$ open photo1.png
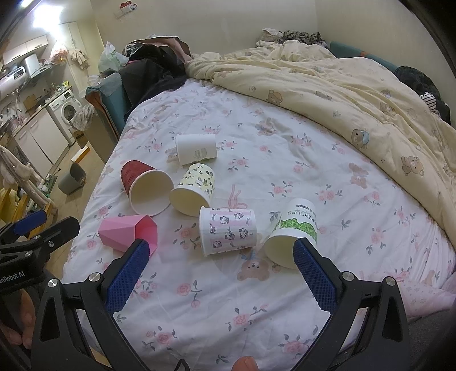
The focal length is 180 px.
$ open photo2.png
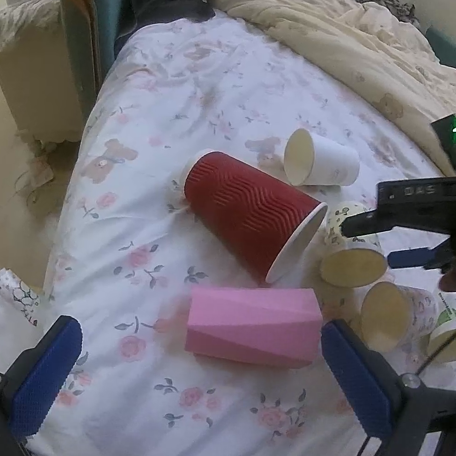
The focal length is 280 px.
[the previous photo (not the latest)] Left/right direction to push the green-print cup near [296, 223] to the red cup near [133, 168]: left.
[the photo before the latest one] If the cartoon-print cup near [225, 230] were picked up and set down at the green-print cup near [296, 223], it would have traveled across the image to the right.
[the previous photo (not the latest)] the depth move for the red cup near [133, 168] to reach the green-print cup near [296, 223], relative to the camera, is closer
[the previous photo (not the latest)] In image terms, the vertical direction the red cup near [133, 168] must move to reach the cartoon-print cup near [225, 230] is down.
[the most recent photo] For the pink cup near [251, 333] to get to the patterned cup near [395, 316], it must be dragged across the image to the right.
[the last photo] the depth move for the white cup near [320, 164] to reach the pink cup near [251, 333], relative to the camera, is closer
